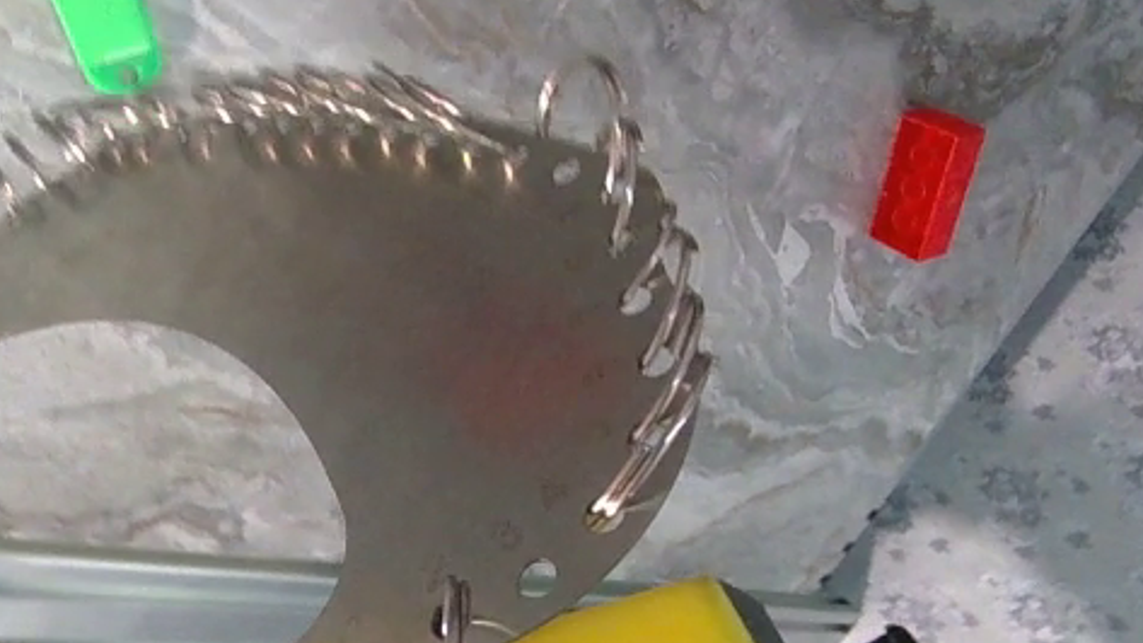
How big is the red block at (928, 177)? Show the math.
Physical span ≈ 6.6 cm
Edge pixels: (906, 255), (946, 115)
Span in pixels = √((946 − 906)² + (255 − 115)²) = 146 px
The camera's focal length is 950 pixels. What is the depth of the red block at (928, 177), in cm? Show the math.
Depth = focal length × physical span ÷ span in pixels = 950 × 6.6 ÷ 146 = 42.9 cm
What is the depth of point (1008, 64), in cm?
45.1
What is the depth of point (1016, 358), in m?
0.657
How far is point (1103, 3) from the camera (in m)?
0.459
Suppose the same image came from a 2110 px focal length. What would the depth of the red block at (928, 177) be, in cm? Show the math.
Depth = focal length × physical span ÷ span in pixels = 2110 × 6.6 ÷ 146 = 95.4 cm
